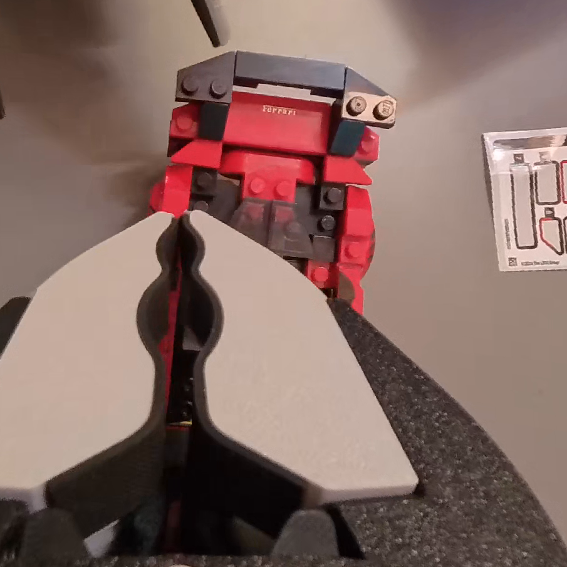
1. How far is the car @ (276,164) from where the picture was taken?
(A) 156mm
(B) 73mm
A
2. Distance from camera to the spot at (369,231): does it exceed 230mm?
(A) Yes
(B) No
B
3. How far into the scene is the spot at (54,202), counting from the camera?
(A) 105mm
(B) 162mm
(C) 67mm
B
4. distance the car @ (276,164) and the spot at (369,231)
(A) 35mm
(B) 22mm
A
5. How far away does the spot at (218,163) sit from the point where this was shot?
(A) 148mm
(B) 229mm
A
